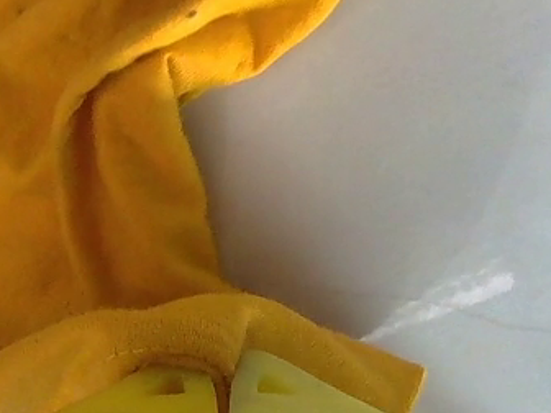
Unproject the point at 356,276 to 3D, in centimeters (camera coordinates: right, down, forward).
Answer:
(1.9, 1.6, 15.8)

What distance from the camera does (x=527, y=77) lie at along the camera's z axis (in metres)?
0.14

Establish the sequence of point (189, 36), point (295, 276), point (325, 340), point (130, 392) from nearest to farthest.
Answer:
point (130, 392), point (325, 340), point (189, 36), point (295, 276)

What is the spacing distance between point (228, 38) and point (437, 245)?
2.61 inches

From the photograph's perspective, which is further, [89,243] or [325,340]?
[89,243]

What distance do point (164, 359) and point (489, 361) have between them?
97 millimetres

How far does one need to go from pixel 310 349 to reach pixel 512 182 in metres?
0.06

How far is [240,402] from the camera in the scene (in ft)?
0.25

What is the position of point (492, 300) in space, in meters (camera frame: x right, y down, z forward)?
(0.049, 0.021, 0.153)

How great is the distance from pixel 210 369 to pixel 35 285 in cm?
9.7

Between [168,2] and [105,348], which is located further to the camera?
[168,2]

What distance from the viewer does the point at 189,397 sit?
79 millimetres

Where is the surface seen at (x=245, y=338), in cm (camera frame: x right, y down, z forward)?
(-0.5, 2.0, 10.1)

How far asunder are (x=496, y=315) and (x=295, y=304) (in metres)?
0.05

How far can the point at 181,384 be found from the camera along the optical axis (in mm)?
83

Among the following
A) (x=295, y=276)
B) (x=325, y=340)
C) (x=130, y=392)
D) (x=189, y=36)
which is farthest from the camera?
(x=295, y=276)

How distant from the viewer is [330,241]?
0.513 feet

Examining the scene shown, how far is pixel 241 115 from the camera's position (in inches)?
5.90

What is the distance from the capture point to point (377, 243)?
0.15m

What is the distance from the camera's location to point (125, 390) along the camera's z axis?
0.08 metres

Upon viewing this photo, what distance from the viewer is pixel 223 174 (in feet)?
0.51

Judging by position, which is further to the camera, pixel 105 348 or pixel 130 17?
pixel 130 17
